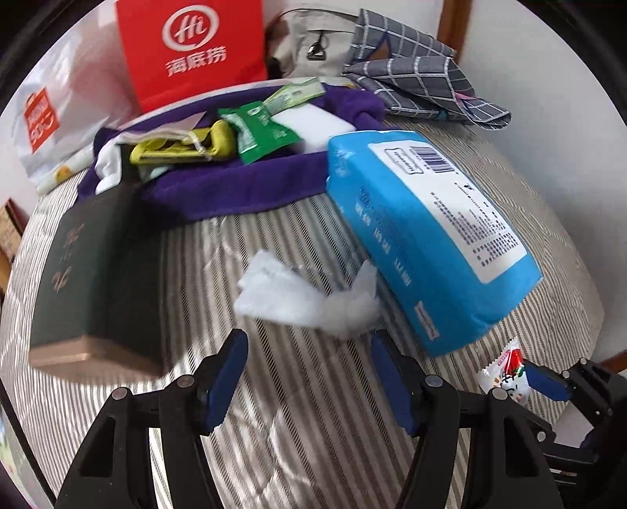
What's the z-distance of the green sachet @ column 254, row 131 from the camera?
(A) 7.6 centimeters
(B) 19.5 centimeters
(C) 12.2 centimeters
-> B
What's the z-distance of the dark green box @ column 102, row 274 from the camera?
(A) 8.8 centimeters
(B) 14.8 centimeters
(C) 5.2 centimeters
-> A
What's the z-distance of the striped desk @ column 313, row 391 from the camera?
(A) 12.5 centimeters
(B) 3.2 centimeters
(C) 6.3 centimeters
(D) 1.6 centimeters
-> A
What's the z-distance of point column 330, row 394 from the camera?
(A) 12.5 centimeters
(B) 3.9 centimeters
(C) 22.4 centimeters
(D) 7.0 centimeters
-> A
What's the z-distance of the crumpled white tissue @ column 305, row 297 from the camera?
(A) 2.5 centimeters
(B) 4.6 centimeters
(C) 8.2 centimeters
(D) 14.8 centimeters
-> D
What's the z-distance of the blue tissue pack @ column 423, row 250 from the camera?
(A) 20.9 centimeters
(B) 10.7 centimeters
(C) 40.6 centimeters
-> B
